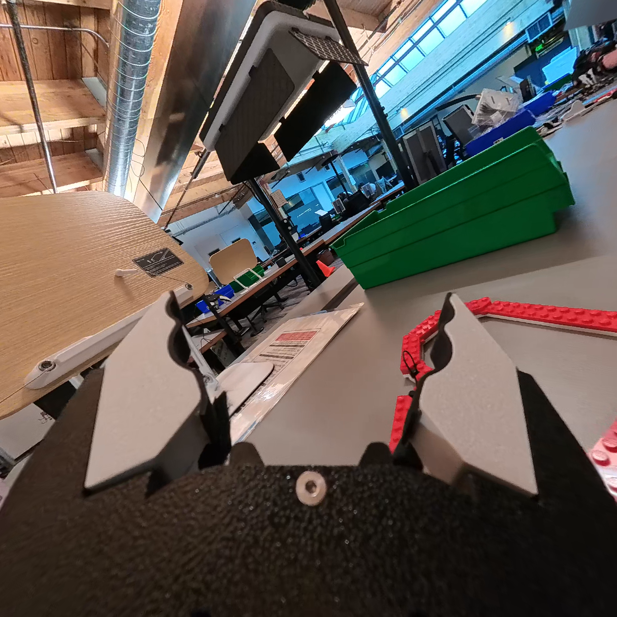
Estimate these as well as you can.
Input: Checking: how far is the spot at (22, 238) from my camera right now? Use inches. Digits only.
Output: 12.3
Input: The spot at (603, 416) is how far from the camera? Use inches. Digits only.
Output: 5.0
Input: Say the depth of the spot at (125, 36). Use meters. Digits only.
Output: 1.826
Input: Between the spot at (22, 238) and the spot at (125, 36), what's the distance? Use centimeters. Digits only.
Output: 255.7
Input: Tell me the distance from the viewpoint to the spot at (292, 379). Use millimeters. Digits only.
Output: 328
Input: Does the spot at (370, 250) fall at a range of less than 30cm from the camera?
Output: no
